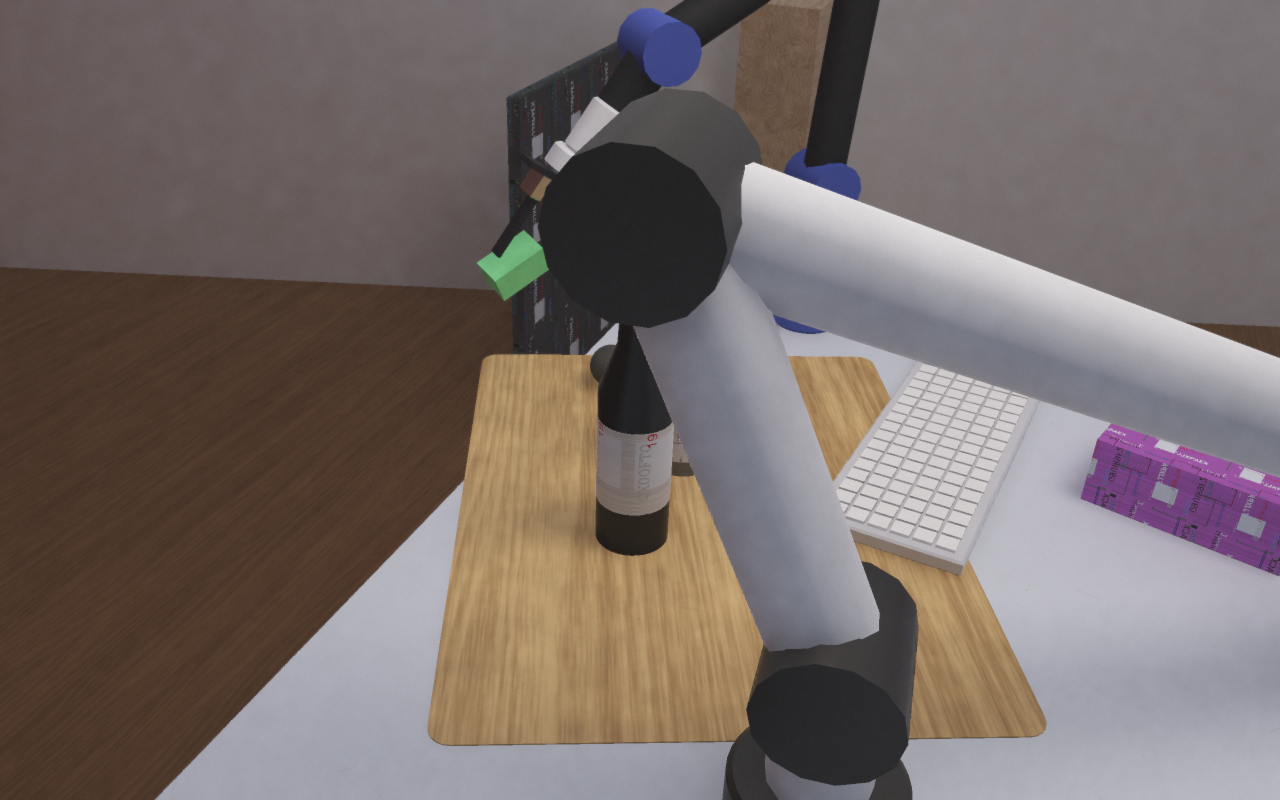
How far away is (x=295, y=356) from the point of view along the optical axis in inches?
123.79

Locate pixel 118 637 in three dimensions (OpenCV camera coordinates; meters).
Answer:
(-1.000, 0.456, 2.147)

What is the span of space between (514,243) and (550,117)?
1.550m

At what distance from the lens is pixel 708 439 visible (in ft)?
1.776

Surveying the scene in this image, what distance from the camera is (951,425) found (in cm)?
106.3

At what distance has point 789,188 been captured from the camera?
0.520 meters

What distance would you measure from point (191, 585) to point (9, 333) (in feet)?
4.596

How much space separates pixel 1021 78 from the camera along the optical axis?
3.178 metres

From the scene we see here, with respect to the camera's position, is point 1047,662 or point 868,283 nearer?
point 868,283

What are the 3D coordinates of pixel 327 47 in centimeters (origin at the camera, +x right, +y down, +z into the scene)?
(-89.6, -101.0, 320.9)

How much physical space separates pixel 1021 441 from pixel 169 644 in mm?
1708

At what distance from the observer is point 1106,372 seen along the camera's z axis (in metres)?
0.580

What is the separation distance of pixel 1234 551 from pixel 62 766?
180.9 centimetres

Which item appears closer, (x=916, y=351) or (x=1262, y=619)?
(x=916, y=351)

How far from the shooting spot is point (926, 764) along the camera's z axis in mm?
726

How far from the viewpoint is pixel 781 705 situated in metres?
0.591

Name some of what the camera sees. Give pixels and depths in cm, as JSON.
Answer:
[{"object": "bottle", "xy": [632, 453], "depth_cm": 85.3}, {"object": "keyboard", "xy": [933, 466], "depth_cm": 100.2}]

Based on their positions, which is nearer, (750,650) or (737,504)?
(737,504)
